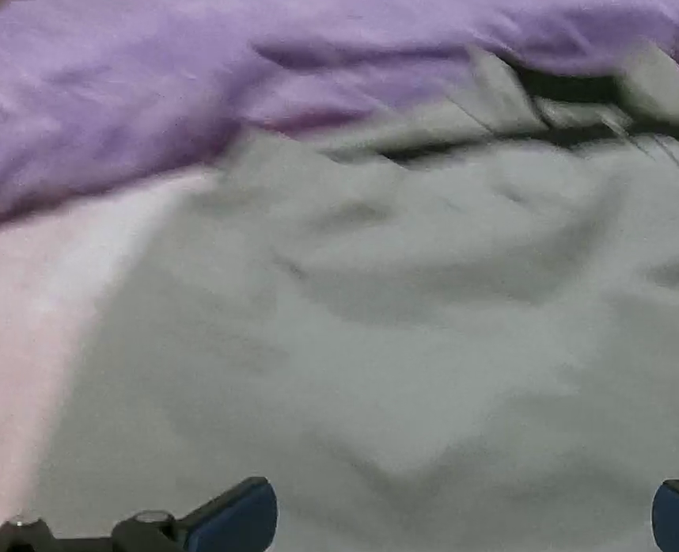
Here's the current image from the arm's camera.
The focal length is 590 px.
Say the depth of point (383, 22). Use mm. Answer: 512 mm.
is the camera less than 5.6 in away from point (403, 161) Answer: No.
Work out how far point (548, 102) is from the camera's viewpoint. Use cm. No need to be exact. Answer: 38 cm.
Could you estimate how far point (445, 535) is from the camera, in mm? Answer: 169 mm.
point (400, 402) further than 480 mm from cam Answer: No.
